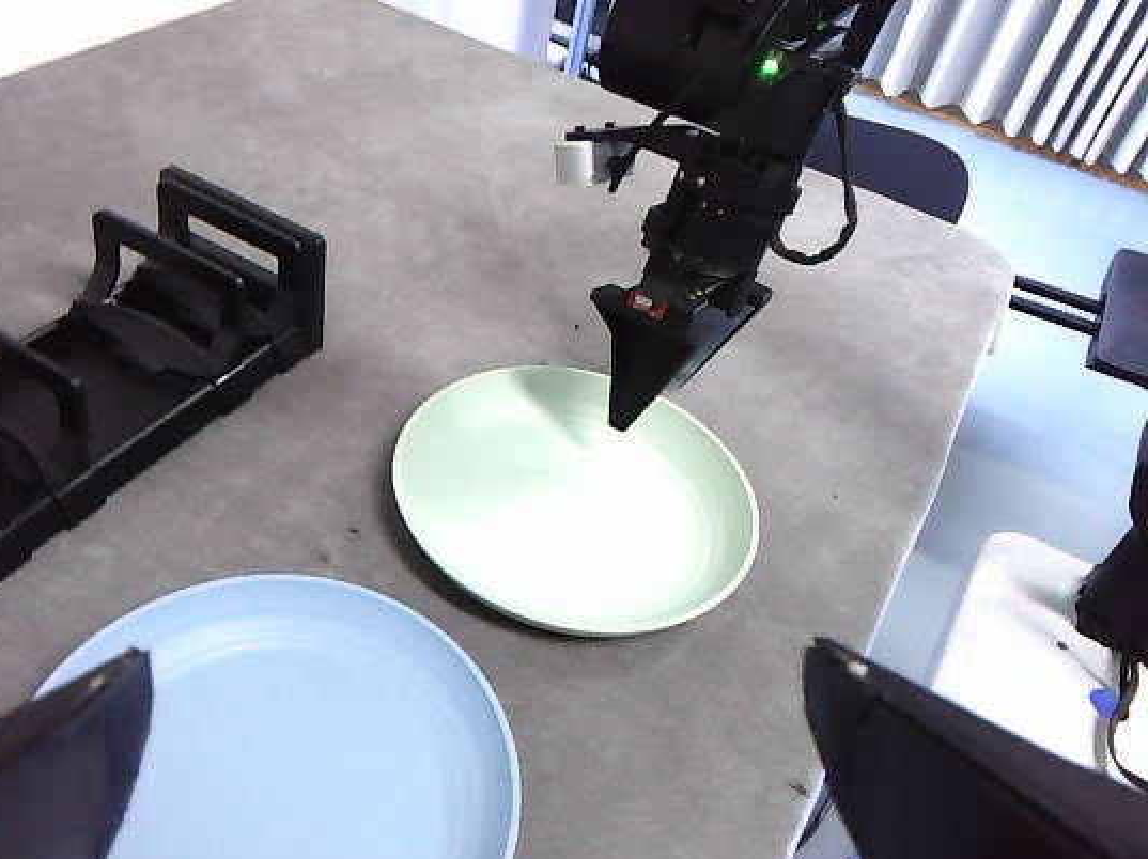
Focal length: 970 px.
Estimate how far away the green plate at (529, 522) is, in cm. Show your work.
Physical span ~ 20.3 cm
Edges: (401, 432), (747, 574)
Apparent span = sqrt((747 - 401)**2 + (574 - 432)**2) = 374 px
Depth = focal length * physical span / apparent span = 970 * 20.3 / 374 = 52.6 cm
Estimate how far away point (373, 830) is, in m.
0.394
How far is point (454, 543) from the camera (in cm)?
50.9
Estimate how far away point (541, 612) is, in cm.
48.5
